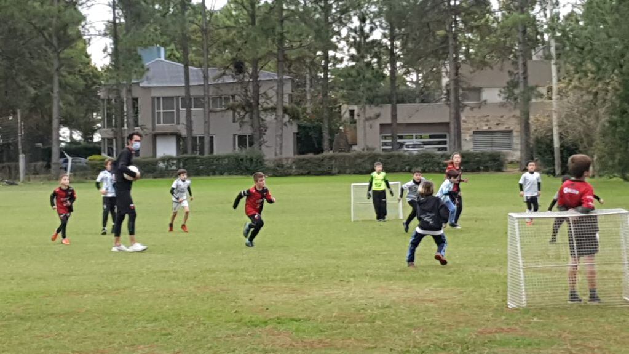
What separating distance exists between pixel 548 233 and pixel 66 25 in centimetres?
5473

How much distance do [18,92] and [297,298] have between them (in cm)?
5851

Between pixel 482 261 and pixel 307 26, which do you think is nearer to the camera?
pixel 482 261

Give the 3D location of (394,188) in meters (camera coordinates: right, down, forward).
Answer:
(2.40, 0.33, 25.03)

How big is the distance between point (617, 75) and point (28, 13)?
1667 inches

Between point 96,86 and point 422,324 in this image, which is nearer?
point 422,324

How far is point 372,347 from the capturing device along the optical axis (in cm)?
686

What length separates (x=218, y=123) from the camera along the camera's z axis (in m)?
71.4

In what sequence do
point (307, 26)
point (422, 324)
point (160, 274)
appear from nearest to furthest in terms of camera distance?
point (422, 324), point (160, 274), point (307, 26)

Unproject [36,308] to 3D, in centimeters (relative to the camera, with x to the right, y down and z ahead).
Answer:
(-294, 138, 880)

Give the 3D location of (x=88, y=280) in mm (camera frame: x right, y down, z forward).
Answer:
(-2980, 1361, 10977)

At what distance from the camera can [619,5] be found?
2467cm

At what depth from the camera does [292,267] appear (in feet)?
39.7

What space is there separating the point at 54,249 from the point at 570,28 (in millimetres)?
19391

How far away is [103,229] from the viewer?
19.6 metres

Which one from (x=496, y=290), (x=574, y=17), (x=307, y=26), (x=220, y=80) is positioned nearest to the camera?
(x=496, y=290)

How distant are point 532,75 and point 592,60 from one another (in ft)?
140

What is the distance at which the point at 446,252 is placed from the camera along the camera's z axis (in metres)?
13.9

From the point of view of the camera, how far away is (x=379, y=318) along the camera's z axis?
7969 millimetres

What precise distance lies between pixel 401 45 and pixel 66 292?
5511 cm

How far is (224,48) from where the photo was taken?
67750mm

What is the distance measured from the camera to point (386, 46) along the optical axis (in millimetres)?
64000

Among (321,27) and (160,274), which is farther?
(321,27)
